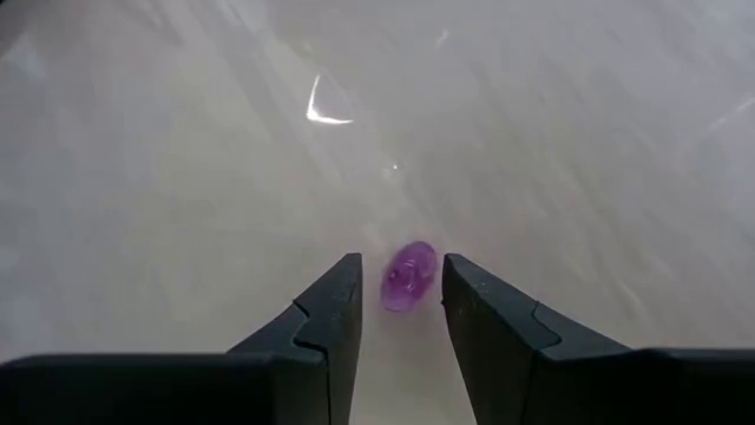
What's your best estimate of how long the small purple trinket is? Round it.
-> 1 inch
What depth does the camera see the small purple trinket at?
A: 3 inches B: 1 inch C: 10 inches D: 5 inches
-> D
